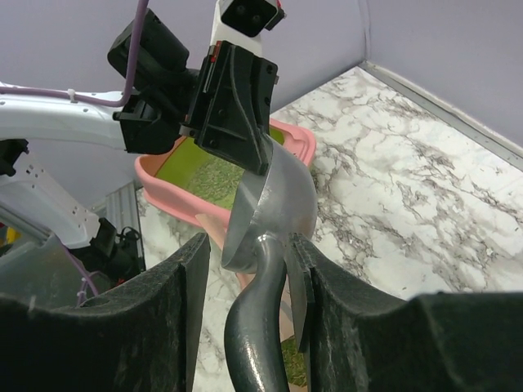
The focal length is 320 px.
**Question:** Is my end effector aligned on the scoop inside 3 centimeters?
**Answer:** No

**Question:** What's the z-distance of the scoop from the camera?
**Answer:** Approx. 23.0 centimeters

